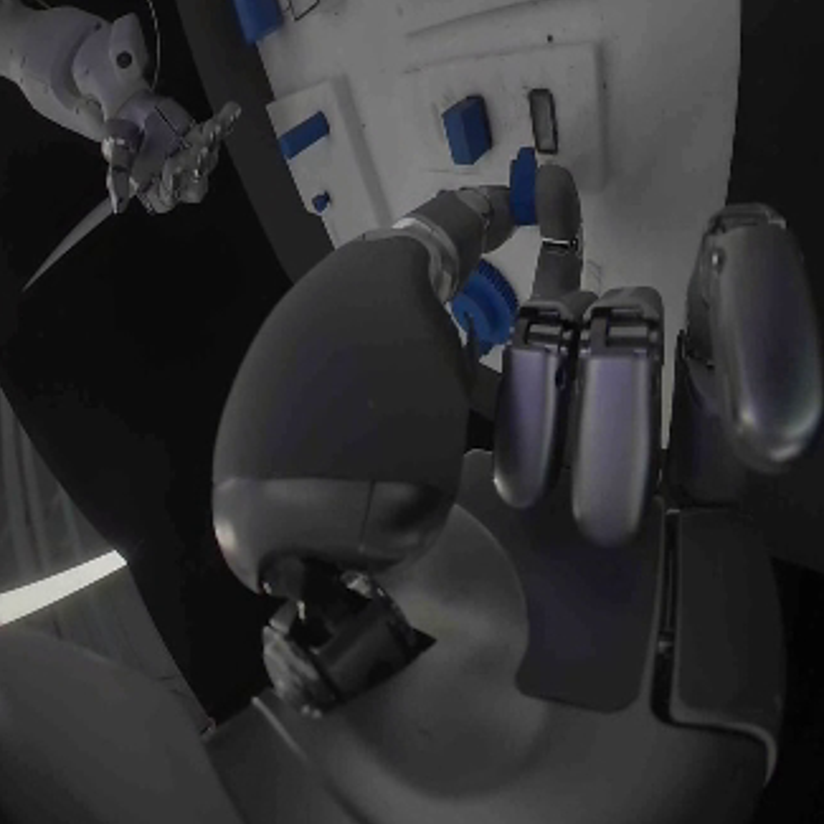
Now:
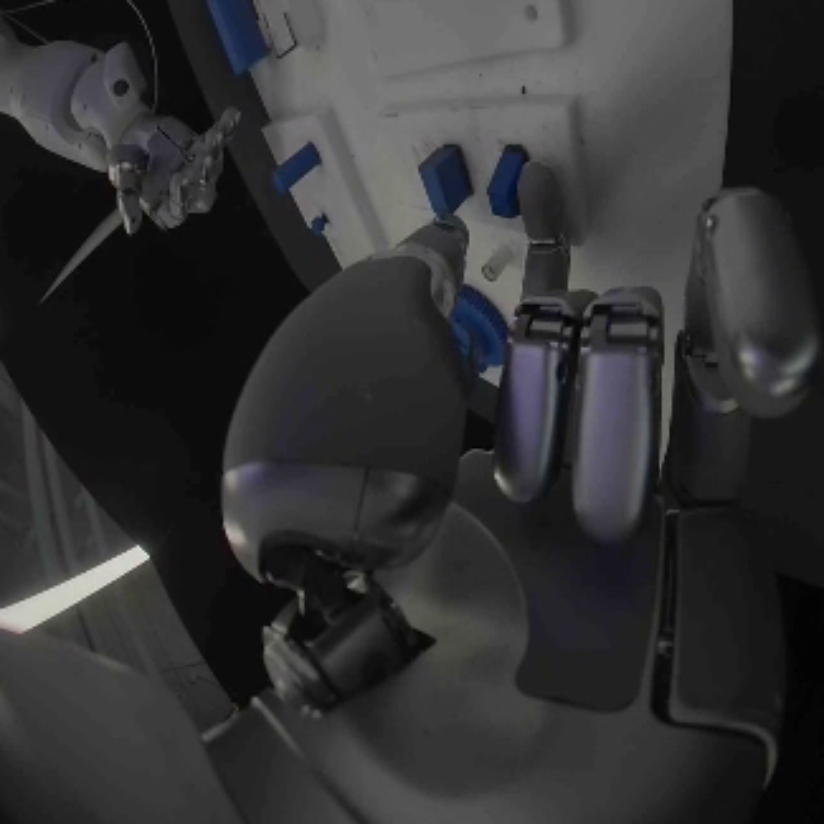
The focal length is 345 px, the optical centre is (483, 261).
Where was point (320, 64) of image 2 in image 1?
[337, 30]
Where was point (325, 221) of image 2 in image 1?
[326, 199]
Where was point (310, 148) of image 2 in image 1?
[319, 117]
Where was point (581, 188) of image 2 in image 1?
[604, 131]
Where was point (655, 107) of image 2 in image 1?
[675, 49]
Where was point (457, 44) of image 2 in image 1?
out of view
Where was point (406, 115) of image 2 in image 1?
[428, 69]
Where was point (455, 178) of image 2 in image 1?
[477, 128]
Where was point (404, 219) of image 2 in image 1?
[413, 186]
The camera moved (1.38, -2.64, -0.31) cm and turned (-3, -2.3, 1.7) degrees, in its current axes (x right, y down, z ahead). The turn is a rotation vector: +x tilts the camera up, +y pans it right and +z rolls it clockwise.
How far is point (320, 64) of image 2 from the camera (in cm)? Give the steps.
Match in image 1: (337, 30)
Lens distortion: too large to triangulate
Depth by eye: about 19.2 cm
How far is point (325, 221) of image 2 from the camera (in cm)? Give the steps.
Match in image 1: (326, 199)
Lens distortion: too large to triangulate
Depth by eye: about 28.9 cm
